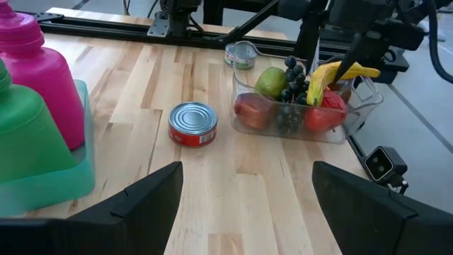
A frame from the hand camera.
Input: How far off is the green fruit at pixel x=270, y=81 from the hand's fingertips?
A) 0.779 metres
B) 0.363 metres
Output: B
